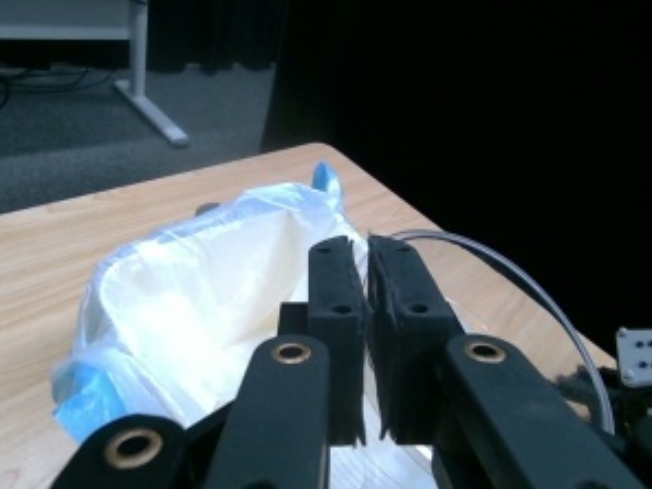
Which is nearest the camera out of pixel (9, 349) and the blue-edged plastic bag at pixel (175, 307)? The blue-edged plastic bag at pixel (175, 307).
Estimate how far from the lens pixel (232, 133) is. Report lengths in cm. About 196.3 cm.
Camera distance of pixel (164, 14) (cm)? About 209.5 cm.
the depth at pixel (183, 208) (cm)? About 50.6 cm.
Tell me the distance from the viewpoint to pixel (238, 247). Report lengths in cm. About 29.5 cm.
